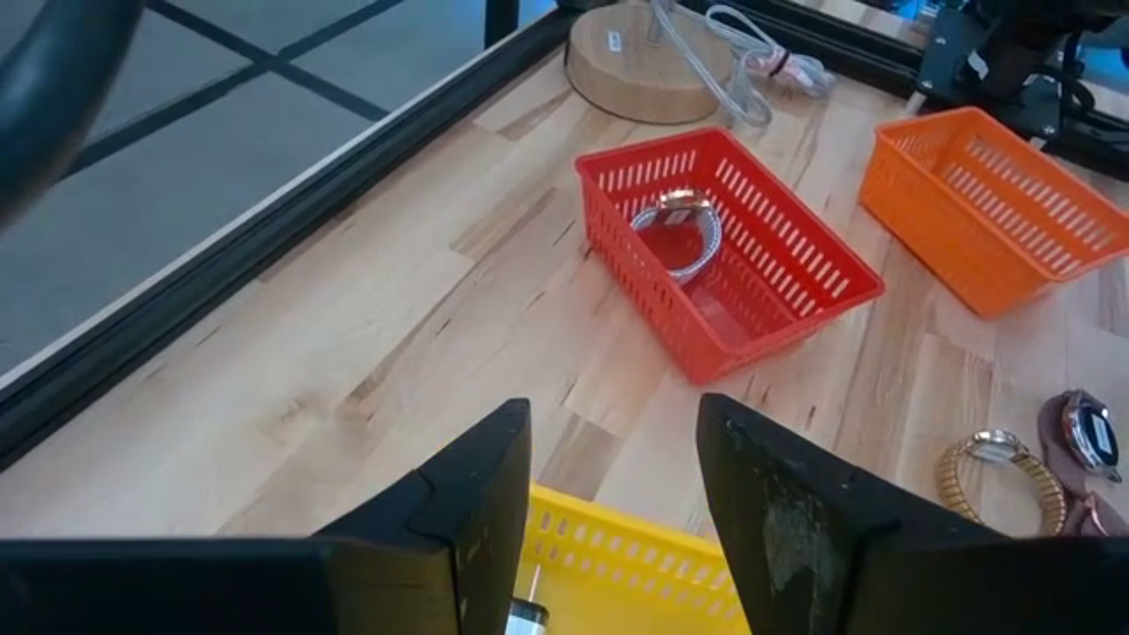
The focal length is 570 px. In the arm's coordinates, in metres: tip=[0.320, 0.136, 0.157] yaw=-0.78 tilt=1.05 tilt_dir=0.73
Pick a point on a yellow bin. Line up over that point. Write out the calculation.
Yellow bin: pixel (616, 565)
Where the gripper would land: (552, 627)
Offset right in the picture ≈ 0.023 m
Offset up in the picture ≈ 0.018 m
Picture right, in the arm's axes = (cos(yaw), sin(yaw)) = (cos(-0.78), sin(-0.78)) = (0.711, -0.703)
Picture up, in the arm's axes = (-sin(yaw), cos(yaw)) = (0.703, 0.711)
Move = offset right * picture right + offset up * picture up = 0.023 * (0.711, -0.703) + 0.018 * (0.703, 0.711) = (0.029, -0.003) m
Target = tip + move = (0.320, 0.136) + (0.029, -0.003) = (0.349, 0.133) m
Length of the move = sqrt(0.029^2 + (-0.003)^2) = 0.029 m
Lined up already (within 0.02 m)? 0.029 >= 0.02, so no
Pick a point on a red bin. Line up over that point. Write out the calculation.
Red bin: pixel (775, 230)
Where the gripper would land: (552, 627)
Offset right in the picture ≈ 0.131 m
Offset up in the picture ≈ 0.214 m
Picture right, in the arm's axes = (cos(yaw), sin(yaw)) = (cos(-0.78), sin(-0.78)) = (0.711, -0.703)
Picture up, in the arm's axes = (-sin(yaw), cos(yaw)) = (0.703, 0.711)
Move = offset right * picture right + offset up * picture up = 0.131 * (0.711, -0.703) + 0.214 * (0.703, 0.711) = (0.244, 0.060) m
Target = tip + move = (0.320, 0.136) + (0.244, 0.060) = (0.564, 0.196) m
Length of the move = sqrt(0.244^2 + 0.060^2) = 0.251 m
Lined up already (within 0.02 m)? 0.251 >= 0.02, so no
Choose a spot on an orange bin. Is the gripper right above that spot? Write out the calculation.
Orange bin: pixel (988, 194)
Where the gripper would land: (552, 627)
Offset right in the picture ≈ 0.318 m
Offset up in the picture ≈ 0.287 m
Picture right, in the arm's axes = (cos(yaw), sin(yaw)) = (cos(-0.78), sin(-0.78)) = (0.711, -0.703)
Picture up, in the arm's axes = (-sin(yaw), cos(yaw)) = (0.703, 0.711)
Move = offset right * picture right + offset up * picture up = 0.318 * (0.711, -0.703) + 0.287 * (0.703, 0.711) = (0.428, -0.019) m
Target = tip + move = (0.320, 0.136) + (0.428, -0.019) = (0.748, 0.117) m
Length of the move = sqrt(0.428^2 + (-0.019)^2) = 0.428 m
Lined up (within 0.02 m)? 0.428 >= 0.02, so no
